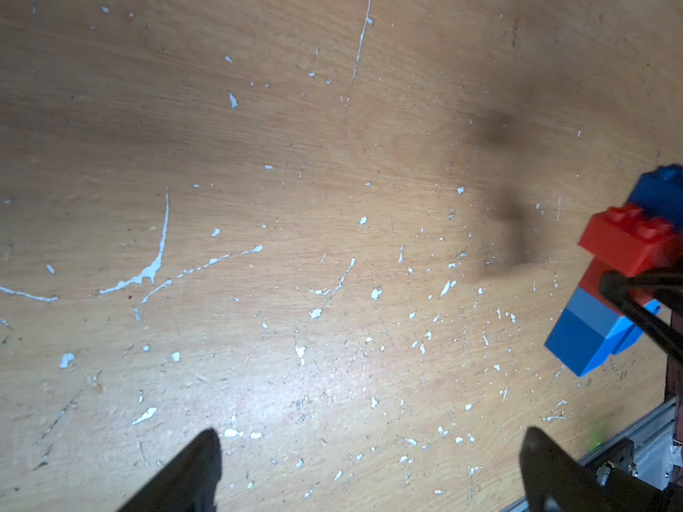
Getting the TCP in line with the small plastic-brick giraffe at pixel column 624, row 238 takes 6 inches to the right and 0 inches up.
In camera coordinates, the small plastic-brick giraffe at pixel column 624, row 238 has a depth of 8 inches.
